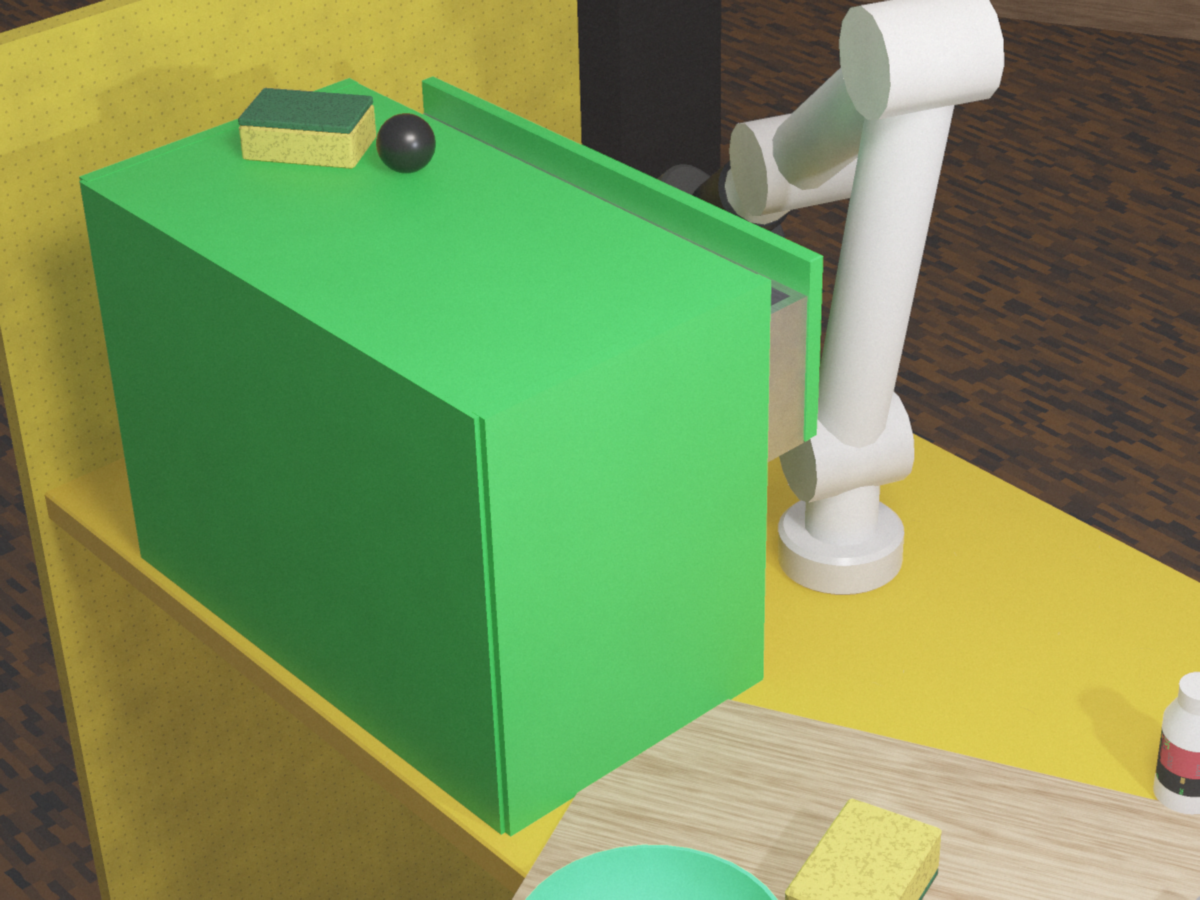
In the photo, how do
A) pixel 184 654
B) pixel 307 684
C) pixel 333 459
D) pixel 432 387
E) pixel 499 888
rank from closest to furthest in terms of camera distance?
1. pixel 432 387
2. pixel 333 459
3. pixel 307 684
4. pixel 184 654
5. pixel 499 888

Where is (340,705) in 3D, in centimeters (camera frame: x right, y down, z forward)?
(-18.8, 18.5, 166.6)

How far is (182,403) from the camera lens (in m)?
1.67

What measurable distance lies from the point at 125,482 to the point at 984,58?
2.747 feet

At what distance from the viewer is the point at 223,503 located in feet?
5.52

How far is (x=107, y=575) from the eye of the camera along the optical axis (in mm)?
2001

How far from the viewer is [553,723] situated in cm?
153.7

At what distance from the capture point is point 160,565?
181.4 centimetres

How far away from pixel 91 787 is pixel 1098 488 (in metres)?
1.73

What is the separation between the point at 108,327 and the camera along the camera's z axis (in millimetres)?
1714

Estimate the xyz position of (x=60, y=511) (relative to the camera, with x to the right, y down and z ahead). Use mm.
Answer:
(-446, 51, 1907)

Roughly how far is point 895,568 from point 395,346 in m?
0.51

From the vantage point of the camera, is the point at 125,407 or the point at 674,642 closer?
the point at 674,642

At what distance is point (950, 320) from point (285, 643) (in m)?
2.22

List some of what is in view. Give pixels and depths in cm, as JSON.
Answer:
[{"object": "ball", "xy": [406, 143], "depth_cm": 162.4}]

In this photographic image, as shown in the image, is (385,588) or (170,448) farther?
(170,448)

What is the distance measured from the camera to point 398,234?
1575 millimetres

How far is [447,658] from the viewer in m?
1.52
